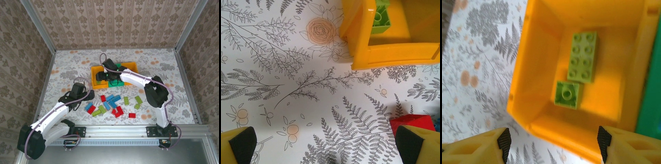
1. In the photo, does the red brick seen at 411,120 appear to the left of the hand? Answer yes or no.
no
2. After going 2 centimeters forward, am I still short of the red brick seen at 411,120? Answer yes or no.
yes
